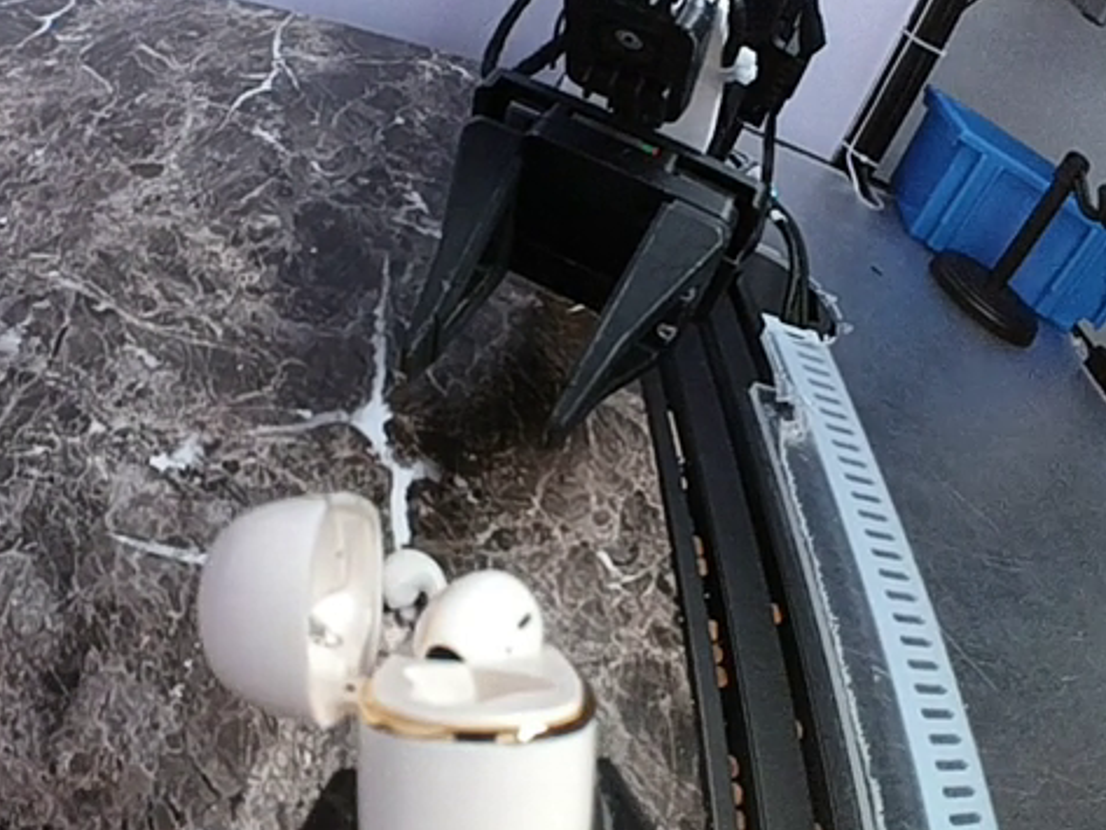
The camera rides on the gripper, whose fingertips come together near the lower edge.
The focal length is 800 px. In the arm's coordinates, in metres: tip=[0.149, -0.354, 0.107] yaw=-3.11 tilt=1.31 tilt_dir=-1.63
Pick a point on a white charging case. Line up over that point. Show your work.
White charging case: at (471, 756)
Spot straight below the gripper: (475, 798)
Offset right in the picture ≈ -0.012 m
Offset up in the picture ≈ -0.011 m (measured parallel to the ground, though from here the point appears above the landing spot)
Picture right, in the arm's axes = (cos(yaw), sin(yaw)) = (cos(-3.11), sin(-3.11)) = (-1.000, -0.032)
Picture up, in the arm's axes = (-sin(yaw), cos(yaw)) = (0.032, -1.000)
Move = offset right * picture right + offset up * picture up = -0.012 * (-1.000, -0.032) + (-0.011) * (0.032, -1.000) = (0.012, 0.011) m
Goal = tip + move = (0.149, -0.354) + (0.012, 0.011) = (0.161, -0.343) m
Length of the move = sqrt(0.012^2 + 0.011^2) = 0.016 m
Lined up to begin with (within 0.02 m)? 0.016 < 0.02, so yes
